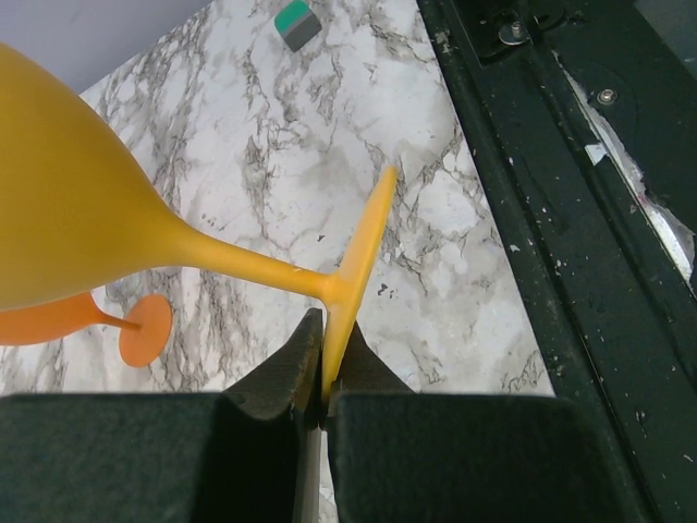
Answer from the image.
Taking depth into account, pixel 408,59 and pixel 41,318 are 15.0 in apart.
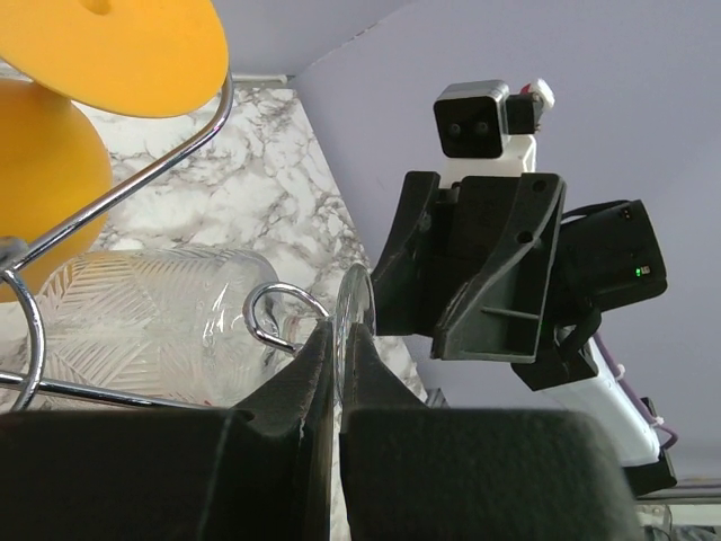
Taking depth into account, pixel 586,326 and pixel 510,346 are 5.1 in apart.
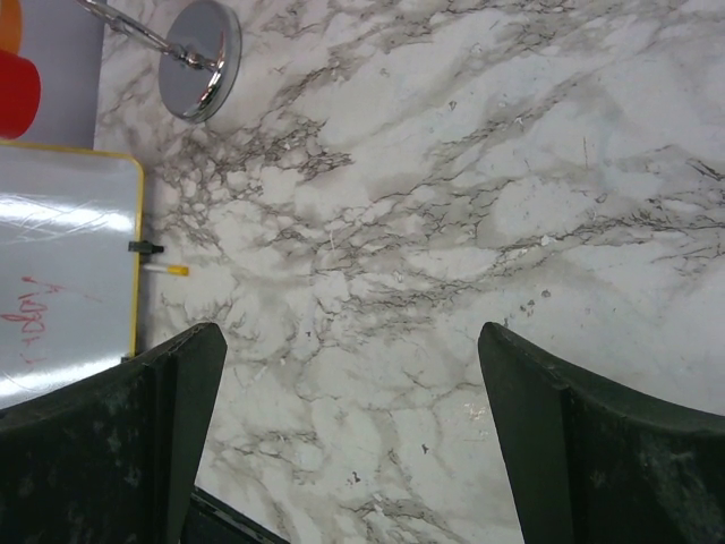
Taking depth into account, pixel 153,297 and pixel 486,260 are 18.4 in apart.
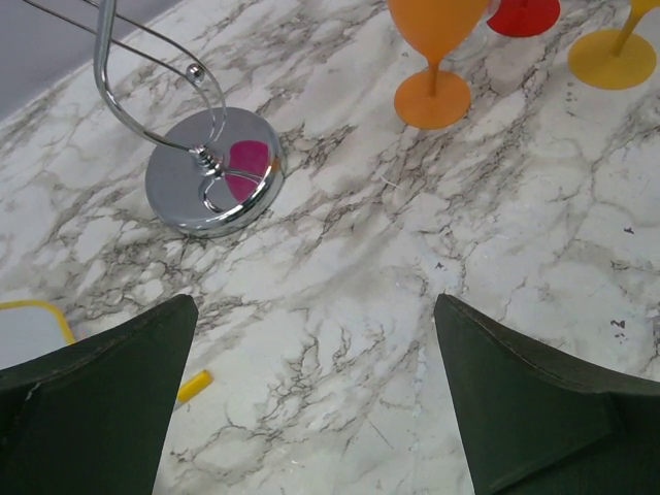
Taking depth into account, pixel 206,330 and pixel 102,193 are 8.4 in apart.
